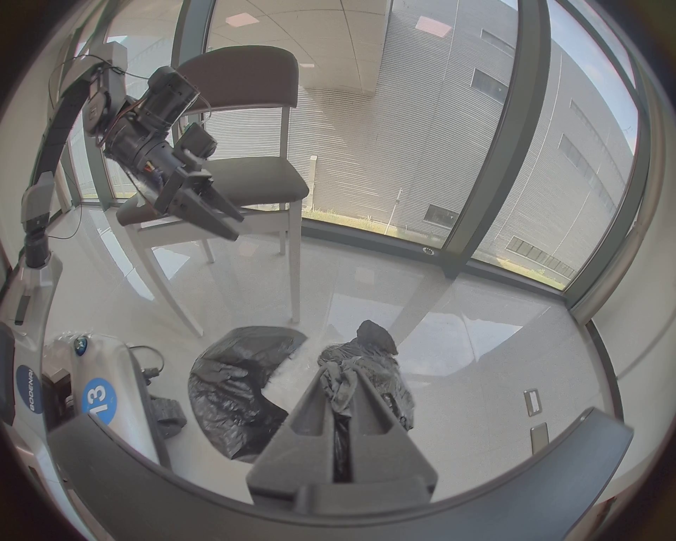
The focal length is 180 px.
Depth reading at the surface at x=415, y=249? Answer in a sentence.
The distance between the lens and the surface at x=415, y=249 is 93.0 cm.
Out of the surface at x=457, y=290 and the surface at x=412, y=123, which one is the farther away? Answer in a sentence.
Seen from the camera, of the surface at x=457, y=290 and the surface at x=412, y=123 the further one is the surface at x=457, y=290.
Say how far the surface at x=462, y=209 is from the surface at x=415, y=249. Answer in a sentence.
The straight-line distance between the surface at x=462, y=209 and the surface at x=415, y=249 is 32.9 cm.
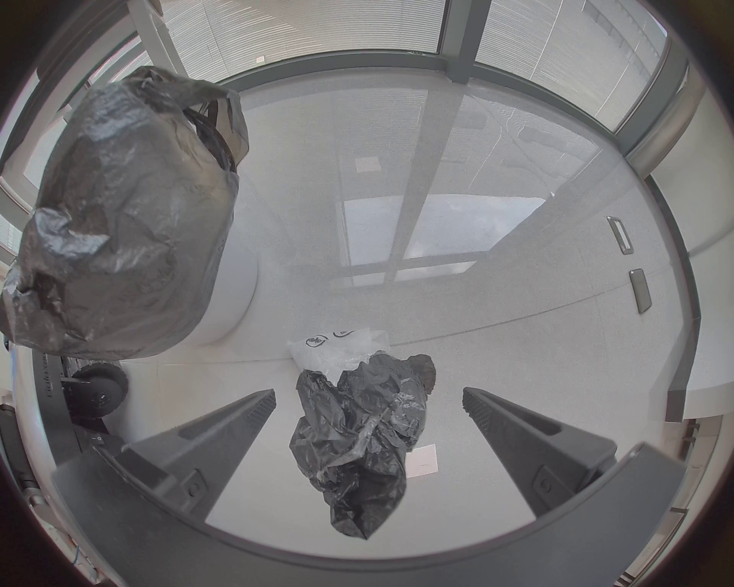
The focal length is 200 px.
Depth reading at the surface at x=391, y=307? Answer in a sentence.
The distance between the lens and the surface at x=391, y=307 is 23.9 cm.
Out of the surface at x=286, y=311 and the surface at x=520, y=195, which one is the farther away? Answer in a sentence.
Seen from the camera, of the surface at x=286, y=311 and the surface at x=520, y=195 the further one is the surface at x=520, y=195.
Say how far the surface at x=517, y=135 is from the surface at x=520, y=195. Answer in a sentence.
The straight-line distance between the surface at x=517, y=135 and the surface at x=520, y=195 is 26.3 cm.
